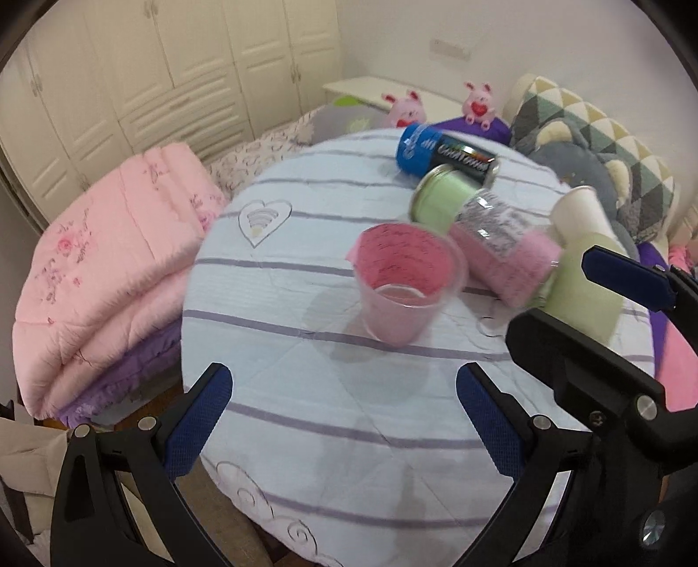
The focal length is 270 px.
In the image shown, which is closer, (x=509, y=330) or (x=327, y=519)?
(x=509, y=330)

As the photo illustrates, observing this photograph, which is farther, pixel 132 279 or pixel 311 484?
pixel 132 279

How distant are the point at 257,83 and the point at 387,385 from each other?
6.174 ft

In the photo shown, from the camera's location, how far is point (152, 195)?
662 millimetres

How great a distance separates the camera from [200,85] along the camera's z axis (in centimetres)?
111.2

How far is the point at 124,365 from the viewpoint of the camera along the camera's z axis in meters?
0.550

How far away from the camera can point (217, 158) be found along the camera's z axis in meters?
1.524

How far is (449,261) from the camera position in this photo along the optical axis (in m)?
0.158

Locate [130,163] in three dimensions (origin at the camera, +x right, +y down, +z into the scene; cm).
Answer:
(-97.4, -54.6, 83.3)

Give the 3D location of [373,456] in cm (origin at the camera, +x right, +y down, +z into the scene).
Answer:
(1.6, 11.2, 14.9)

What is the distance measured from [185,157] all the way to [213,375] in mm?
1170

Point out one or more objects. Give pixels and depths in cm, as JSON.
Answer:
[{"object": "round table", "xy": [331, 429], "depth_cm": 16.1}]

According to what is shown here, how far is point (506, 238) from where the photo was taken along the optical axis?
0.173 m

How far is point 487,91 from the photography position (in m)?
0.620

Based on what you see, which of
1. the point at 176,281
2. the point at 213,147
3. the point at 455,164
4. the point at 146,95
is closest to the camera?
the point at 455,164

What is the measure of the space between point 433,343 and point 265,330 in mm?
129

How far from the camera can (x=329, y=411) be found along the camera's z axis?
6.63 inches

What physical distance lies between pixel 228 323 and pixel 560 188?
0.469 m
